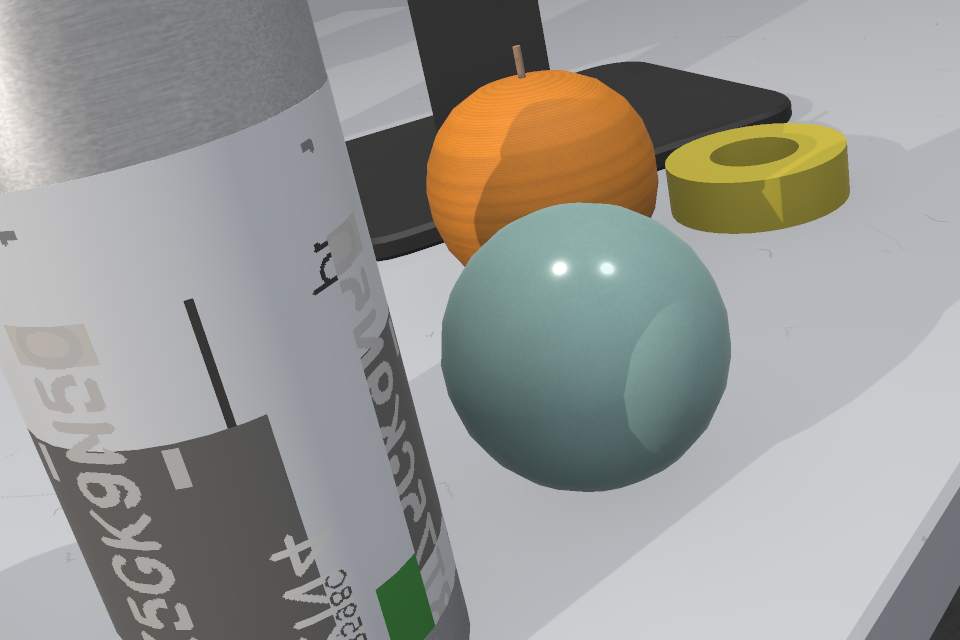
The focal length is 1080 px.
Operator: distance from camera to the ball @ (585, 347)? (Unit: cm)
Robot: The camera is 21.8 centimeters from the ball @ (585, 347).
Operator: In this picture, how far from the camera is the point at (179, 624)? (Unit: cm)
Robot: I'd say 18.0 centimeters.
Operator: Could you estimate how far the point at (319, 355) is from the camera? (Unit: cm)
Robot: Estimated at 17.1 centimeters.
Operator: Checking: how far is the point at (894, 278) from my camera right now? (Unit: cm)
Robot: It's about 32.5 centimeters away.
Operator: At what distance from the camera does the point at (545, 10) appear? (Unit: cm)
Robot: The camera is 87.8 centimeters from the point at (545, 10).
